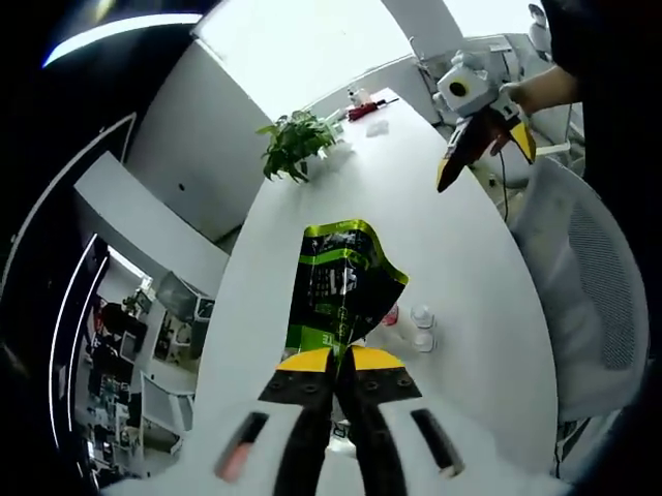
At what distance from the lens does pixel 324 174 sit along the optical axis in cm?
101.9

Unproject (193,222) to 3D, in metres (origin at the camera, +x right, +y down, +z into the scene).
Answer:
(-2.467, -0.440, 3.223)

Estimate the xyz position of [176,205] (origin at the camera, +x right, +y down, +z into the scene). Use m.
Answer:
(-2.670, -0.719, 2.910)

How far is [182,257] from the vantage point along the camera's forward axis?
7.403ft

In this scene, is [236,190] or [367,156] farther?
[236,190]

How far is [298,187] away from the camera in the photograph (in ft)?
3.62

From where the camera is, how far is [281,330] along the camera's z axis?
596mm

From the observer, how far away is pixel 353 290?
0.12 metres

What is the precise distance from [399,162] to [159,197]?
3.87 meters

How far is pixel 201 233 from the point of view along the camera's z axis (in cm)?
341.9

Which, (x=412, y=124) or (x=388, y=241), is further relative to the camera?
(x=412, y=124)

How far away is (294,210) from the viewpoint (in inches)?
38.42

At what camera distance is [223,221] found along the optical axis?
10.611 feet

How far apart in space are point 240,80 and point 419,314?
8.929 feet

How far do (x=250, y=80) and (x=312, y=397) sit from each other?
8.921 ft

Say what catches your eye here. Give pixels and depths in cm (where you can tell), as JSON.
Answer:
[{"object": "red-capped bottle", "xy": [390, 315]}, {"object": "white table", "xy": [465, 258], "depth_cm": 41.0}, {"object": "mesh chair", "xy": [595, 279]}, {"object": "potted plant", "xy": [295, 140], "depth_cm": 87.3}]

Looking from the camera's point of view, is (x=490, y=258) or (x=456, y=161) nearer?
(x=456, y=161)

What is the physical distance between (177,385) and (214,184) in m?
2.61
